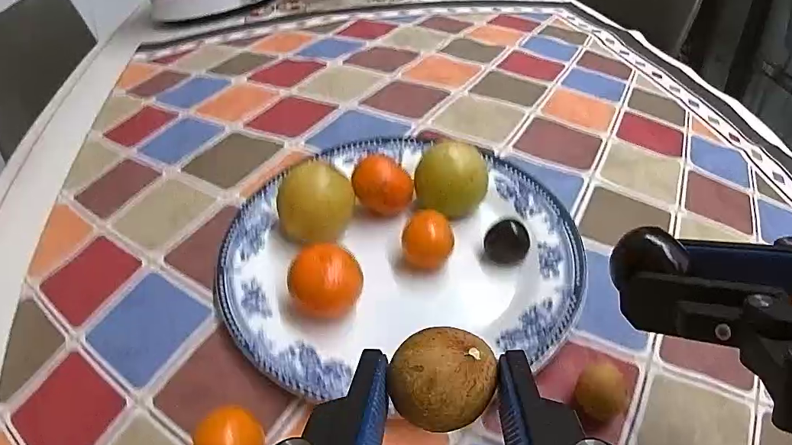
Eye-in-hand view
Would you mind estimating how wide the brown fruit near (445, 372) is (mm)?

26

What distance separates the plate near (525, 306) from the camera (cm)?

25.2

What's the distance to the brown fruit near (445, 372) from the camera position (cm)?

10.6

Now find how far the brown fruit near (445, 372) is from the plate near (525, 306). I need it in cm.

15.3

